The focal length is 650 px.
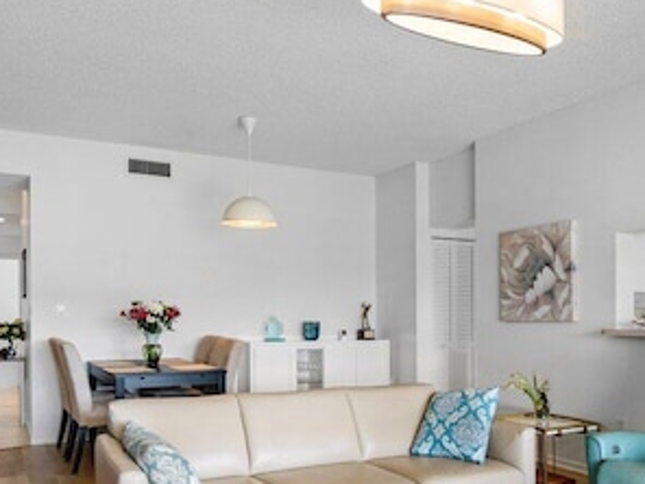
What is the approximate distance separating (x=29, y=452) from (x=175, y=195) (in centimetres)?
269

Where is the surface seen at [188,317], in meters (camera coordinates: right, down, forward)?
(-1.33, 0.76, 6.50)

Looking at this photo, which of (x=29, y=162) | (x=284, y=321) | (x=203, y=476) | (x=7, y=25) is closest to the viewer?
(x=203, y=476)

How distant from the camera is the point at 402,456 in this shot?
3.53 meters

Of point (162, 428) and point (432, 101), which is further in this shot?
point (432, 101)

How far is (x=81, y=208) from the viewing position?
6.13 metres

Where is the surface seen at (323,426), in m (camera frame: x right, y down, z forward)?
(0.01, 1.00, 3.46)

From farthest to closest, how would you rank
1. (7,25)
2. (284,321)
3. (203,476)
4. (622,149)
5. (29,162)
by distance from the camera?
(284,321) > (29,162) > (622,149) > (7,25) > (203,476)

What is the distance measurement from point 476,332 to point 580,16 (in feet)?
10.0

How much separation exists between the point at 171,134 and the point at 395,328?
309 cm

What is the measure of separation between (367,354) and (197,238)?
213cm

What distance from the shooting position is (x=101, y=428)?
15.4ft

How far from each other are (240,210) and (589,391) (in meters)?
2.97

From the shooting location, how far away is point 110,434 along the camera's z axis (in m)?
3.11

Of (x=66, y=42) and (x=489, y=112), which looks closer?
(x=66, y=42)

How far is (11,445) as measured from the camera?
5.74 meters

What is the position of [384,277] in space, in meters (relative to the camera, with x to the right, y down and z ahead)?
(0.71, 0.43, 7.41)

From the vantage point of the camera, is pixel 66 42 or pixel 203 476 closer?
pixel 203 476

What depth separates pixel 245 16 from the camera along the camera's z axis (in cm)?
367

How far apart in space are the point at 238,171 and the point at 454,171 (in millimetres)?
2220

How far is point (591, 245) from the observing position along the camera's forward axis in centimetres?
478

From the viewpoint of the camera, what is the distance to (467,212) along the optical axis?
254 inches

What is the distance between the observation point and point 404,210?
23.4 ft
